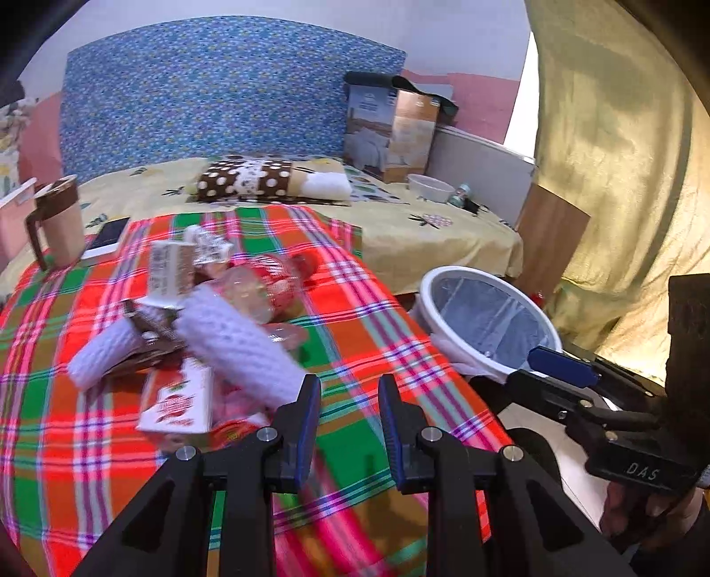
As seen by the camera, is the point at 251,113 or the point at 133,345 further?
the point at 251,113

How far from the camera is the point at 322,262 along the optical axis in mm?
347

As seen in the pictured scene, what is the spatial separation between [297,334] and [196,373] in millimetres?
84

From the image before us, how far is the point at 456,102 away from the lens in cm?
109.2

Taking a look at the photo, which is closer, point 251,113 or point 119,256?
point 119,256

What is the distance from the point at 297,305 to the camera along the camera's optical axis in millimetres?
281

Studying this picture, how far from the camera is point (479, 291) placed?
0.46 metres

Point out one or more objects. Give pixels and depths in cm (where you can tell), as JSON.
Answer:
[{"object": "white foam mesh sleeve", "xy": [240, 346]}, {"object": "red label", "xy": [279, 287], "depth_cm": 23.1}, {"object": "small red-and-white carton", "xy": [177, 404], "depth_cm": 13.8}]

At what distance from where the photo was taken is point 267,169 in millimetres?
709

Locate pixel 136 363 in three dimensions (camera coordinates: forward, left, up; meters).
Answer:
(0.150, 0.156, -0.038)

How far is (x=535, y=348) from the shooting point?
0.17m

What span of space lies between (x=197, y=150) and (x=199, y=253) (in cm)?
119.3

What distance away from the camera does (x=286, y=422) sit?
8.5cm

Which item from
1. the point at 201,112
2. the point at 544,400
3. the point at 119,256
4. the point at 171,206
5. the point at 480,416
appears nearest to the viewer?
the point at 544,400

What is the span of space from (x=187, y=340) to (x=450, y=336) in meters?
0.26

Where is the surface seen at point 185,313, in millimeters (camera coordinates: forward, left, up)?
(151, 106, -1)

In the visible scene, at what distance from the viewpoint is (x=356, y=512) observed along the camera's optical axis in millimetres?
137

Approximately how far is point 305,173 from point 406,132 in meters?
0.68
